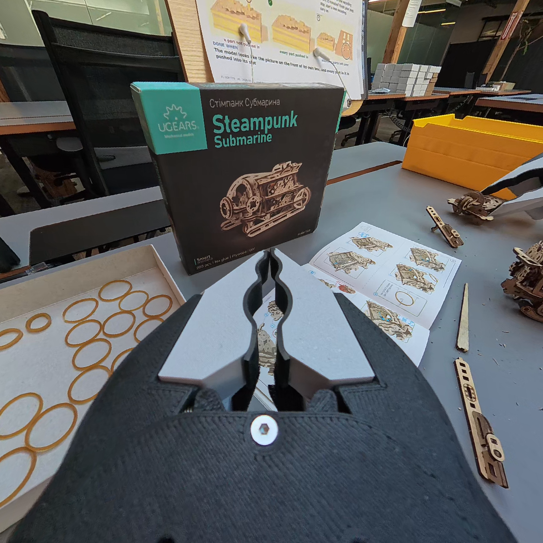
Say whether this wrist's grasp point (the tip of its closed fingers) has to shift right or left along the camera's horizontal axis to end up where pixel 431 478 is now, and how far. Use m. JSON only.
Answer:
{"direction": "right", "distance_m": 0.031}

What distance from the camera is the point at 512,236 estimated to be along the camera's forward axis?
1.154 feet

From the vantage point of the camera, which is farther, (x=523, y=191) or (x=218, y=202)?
(x=523, y=191)

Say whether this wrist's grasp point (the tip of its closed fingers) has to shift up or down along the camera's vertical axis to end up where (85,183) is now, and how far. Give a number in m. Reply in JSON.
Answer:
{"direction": "up", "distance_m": 0.412}

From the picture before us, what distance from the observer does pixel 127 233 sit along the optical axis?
0.322m

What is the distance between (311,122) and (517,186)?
39.5 centimetres

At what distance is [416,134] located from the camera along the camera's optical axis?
1.702ft

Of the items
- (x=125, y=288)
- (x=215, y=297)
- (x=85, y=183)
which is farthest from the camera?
(x=85, y=183)

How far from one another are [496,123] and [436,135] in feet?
0.679

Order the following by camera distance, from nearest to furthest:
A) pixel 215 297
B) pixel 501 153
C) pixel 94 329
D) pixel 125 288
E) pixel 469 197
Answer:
pixel 215 297
pixel 94 329
pixel 125 288
pixel 469 197
pixel 501 153

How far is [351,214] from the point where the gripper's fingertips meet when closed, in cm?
28.4

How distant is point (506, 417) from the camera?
0.166 meters

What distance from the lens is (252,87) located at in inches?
7.20

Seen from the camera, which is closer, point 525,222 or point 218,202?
point 218,202

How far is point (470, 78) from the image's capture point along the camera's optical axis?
188.84 inches

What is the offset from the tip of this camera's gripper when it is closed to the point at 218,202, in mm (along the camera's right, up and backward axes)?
(-52, 54, -73)

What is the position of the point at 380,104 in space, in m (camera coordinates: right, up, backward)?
(1.185, 1.815, -2.476)

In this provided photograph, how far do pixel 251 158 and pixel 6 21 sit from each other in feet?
13.339

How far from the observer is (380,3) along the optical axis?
4481 mm

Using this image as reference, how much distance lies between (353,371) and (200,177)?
0.641 feet

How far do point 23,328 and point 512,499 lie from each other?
0.381 m

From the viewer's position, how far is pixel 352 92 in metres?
0.404

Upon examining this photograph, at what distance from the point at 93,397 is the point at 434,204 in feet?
1.811

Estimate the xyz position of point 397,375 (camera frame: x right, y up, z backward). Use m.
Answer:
(0.036, -0.030, -0.065)

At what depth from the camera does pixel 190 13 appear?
0.259 metres

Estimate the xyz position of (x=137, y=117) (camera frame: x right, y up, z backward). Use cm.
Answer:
(-58.5, 66.8, -99.1)

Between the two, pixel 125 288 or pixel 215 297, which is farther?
pixel 125 288
